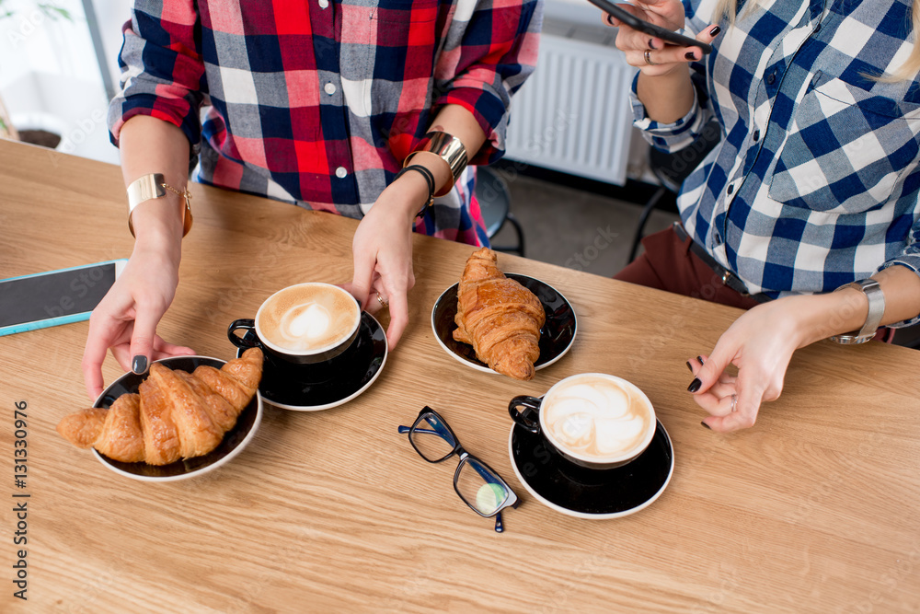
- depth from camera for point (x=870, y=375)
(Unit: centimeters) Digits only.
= 76.5
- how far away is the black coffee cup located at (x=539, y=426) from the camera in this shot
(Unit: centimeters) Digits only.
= 66.5
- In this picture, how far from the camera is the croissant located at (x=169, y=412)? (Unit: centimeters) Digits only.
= 65.1
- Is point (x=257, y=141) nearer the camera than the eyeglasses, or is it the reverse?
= eyeglasses
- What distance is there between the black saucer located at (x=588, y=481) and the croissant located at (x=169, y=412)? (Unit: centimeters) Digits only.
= 37.1
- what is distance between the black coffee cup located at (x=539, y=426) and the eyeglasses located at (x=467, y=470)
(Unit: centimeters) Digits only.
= 8.2
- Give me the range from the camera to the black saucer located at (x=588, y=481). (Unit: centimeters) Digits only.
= 66.3
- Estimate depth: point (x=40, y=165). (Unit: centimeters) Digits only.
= 101.5
